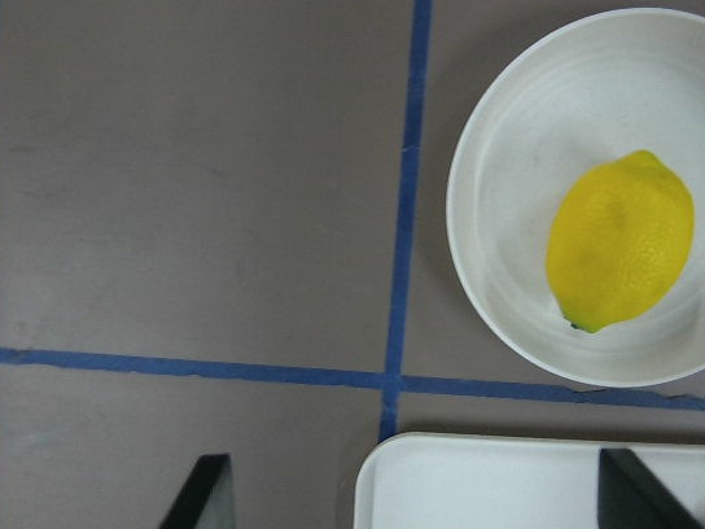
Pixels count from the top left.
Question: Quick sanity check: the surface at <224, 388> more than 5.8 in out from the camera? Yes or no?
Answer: yes

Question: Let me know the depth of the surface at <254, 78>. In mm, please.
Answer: 333 mm

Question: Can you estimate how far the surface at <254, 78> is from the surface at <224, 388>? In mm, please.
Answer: 181 mm

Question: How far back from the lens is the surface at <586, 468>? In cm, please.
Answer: 36.4 cm

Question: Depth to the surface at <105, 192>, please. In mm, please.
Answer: 345 mm

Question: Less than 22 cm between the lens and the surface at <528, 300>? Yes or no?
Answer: no

